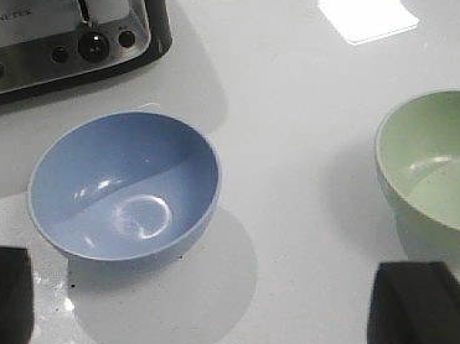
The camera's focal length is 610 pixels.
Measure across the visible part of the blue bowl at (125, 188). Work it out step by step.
Physical size ≈ 13.2 cm
Edges: (29, 187), (218, 187)
Apparent size = 218 − 29 = 189 px
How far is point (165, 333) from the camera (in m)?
0.404
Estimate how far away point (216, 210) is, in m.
0.469
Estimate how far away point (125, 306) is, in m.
0.418
